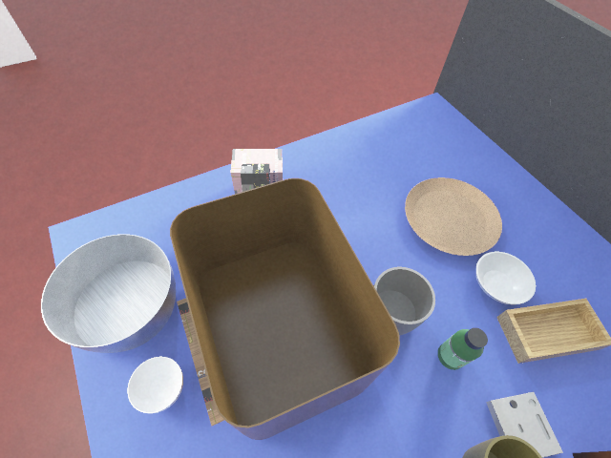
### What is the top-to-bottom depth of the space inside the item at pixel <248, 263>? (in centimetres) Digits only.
19.9

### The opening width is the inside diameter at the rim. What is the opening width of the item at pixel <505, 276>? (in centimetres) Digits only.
10.4

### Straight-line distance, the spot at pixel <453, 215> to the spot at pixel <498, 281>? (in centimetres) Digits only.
17.1

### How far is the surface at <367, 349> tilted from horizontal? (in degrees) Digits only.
90

